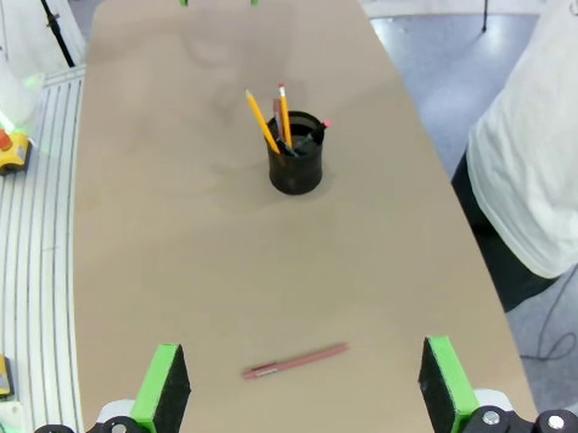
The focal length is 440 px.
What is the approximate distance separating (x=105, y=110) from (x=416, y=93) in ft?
5.393

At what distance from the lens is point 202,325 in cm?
57.3

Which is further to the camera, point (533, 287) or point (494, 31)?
point (494, 31)

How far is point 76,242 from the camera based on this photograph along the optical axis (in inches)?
25.07

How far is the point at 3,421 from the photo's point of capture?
0.605m

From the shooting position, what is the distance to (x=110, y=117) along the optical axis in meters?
0.757

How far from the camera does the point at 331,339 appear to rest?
22.05 inches

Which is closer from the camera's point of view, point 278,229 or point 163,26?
point 278,229

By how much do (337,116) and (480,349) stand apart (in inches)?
17.26

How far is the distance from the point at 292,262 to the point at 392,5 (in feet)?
7.382

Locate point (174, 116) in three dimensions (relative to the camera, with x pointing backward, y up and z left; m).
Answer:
(-0.749, 0.177, 0.201)

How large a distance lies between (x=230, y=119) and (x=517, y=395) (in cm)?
62.2

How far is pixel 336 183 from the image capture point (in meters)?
0.674

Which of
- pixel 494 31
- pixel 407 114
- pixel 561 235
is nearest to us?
pixel 561 235

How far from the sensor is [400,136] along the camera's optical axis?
0.714m

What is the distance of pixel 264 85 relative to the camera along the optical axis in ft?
2.545

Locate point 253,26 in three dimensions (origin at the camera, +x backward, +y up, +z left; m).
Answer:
(-0.861, 0.395, 0.074)

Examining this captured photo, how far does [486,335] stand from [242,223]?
383 mm

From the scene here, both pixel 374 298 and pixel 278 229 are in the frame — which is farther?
pixel 278 229

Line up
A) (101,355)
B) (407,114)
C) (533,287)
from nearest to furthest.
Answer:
(101,355), (407,114), (533,287)

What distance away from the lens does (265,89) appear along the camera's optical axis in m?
0.771

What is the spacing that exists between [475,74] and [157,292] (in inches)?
81.95

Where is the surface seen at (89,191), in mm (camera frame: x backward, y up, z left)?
(-681, 42, 330)
